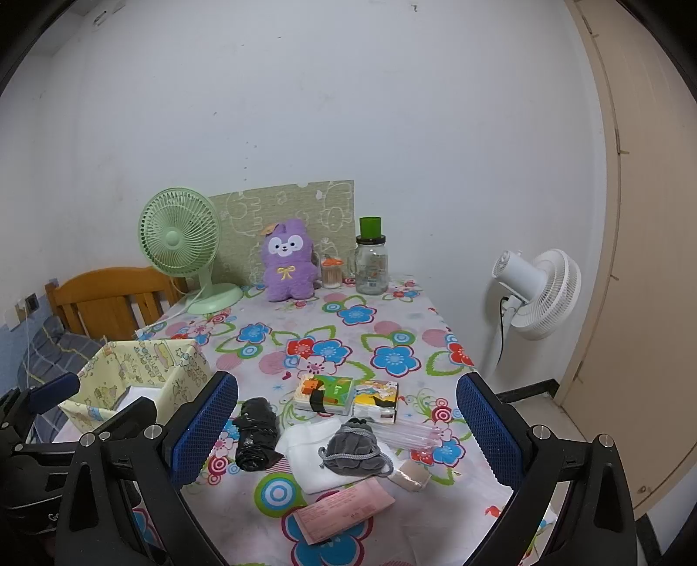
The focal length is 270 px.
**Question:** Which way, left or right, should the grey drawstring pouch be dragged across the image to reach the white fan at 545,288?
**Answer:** right

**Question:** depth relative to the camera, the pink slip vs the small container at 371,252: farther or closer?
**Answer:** closer

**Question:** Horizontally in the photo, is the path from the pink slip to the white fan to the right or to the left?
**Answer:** right

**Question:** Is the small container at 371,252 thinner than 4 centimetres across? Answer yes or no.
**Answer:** no

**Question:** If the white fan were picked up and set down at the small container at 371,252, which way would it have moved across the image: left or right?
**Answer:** left

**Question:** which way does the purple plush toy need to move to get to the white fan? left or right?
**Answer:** right

